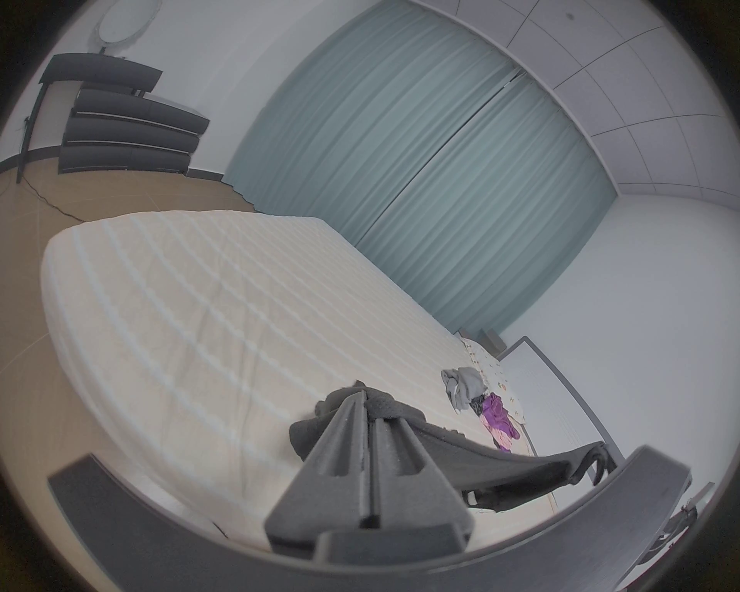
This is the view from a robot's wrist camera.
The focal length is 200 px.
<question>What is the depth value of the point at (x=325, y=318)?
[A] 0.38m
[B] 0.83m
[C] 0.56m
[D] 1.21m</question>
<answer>C</answer>
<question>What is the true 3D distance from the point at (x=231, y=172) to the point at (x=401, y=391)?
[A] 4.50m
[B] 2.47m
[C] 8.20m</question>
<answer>B</answer>
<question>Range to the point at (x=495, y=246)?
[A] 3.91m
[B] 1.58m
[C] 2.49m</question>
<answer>B</answer>
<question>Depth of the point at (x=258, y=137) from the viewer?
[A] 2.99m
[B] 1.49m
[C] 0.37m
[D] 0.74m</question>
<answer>B</answer>
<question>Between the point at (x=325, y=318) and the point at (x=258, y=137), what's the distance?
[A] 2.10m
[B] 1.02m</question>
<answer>A</answer>
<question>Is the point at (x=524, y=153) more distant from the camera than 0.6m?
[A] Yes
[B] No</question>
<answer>A</answer>
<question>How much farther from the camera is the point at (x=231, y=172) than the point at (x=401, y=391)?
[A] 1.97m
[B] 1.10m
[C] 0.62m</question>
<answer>B</answer>
